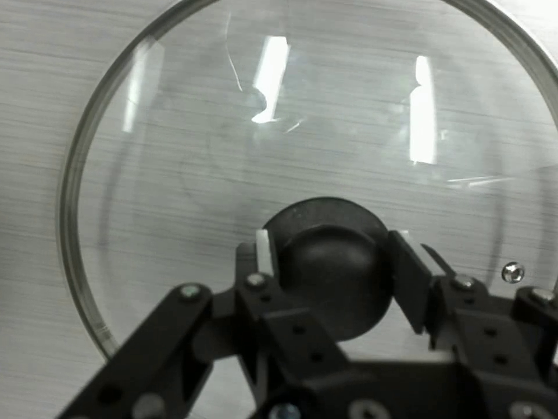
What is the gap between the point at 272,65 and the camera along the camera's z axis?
21.7cm

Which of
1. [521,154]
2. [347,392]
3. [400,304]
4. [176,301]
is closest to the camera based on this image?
[347,392]

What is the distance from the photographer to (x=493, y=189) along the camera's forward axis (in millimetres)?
239

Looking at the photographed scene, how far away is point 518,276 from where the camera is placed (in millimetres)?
253

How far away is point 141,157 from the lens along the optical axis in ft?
0.76

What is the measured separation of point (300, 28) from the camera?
21.4cm

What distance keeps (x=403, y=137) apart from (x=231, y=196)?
3.85 inches

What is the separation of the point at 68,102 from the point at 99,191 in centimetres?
5.1

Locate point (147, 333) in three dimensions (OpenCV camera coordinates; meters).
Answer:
(-0.031, 0.029, 0.099)

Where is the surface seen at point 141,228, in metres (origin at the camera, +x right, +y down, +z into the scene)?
(-0.080, 0.011, 0.242)

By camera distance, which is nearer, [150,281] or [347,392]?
[347,392]

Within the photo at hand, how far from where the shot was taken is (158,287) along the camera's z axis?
0.25m

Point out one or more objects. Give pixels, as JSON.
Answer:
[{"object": "clear lid", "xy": [204, 152]}]

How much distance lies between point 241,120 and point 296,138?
31 mm

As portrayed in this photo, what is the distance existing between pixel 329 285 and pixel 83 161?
0.14m

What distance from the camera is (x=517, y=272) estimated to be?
252 mm

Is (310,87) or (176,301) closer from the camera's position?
(176,301)

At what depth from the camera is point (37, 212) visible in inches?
9.54
